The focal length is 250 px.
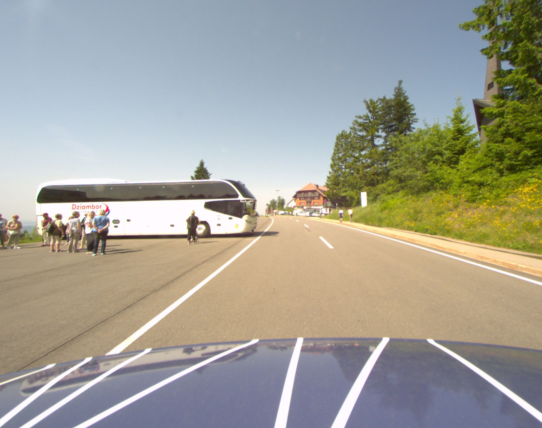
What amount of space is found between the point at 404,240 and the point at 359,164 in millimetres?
36222

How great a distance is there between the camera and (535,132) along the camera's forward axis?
10501 millimetres

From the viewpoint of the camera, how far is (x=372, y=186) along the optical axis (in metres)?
46.2

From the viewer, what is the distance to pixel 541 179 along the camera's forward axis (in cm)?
998

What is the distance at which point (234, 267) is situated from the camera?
25.1ft

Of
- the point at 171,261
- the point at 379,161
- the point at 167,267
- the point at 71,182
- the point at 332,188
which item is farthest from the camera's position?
the point at 332,188

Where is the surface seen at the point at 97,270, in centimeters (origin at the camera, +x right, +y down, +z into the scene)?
(-505, 168, 822)

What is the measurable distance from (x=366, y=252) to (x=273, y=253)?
11.5 feet

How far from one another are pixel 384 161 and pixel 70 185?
40.7 m

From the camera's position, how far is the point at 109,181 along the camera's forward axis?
1651 centimetres

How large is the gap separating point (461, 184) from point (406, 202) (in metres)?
6.83

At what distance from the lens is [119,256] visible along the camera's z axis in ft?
34.7

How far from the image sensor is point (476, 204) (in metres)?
12.8

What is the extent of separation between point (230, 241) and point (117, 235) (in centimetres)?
691

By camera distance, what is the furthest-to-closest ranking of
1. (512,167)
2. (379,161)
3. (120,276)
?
(379,161) → (512,167) → (120,276)

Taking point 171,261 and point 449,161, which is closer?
point 171,261

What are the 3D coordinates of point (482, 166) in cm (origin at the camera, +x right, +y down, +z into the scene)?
(1238, -278, 1335)

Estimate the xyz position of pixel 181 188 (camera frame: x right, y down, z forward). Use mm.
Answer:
(-5002, -1438, 15245)

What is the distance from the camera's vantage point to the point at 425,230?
536 inches

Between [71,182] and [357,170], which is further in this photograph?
[357,170]

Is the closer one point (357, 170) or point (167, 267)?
point (167, 267)

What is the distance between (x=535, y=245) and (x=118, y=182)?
20301 mm

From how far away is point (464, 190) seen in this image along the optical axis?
1425cm
